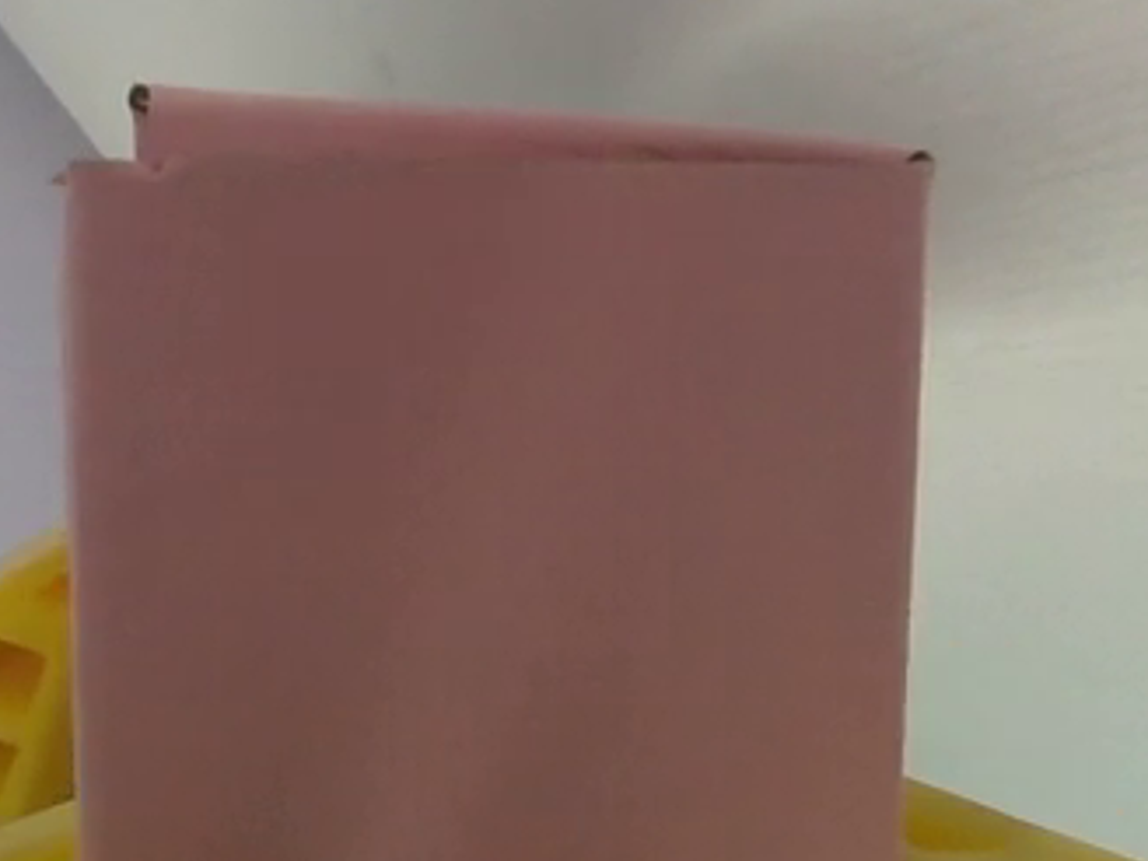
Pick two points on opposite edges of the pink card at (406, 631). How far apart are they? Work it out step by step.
True size ≈ 4.0 cm
Endpoints: (78, 618), (903, 652)
Size in pixels = sqrt((903 - 78)^2 + (652 - 618)^2) = 826 px
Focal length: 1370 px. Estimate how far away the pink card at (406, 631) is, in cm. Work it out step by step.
Depth = focal length * true size / size in pixels = 1370 * 4.0 / 826 = 6.6 cm
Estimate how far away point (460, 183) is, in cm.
6.3
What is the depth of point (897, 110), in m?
0.228
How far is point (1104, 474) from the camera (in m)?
0.246
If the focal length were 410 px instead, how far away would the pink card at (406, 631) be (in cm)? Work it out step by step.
Depth = focal length * true size / size in pixels = 410 * 4.0 / 826 = 2.0 cm
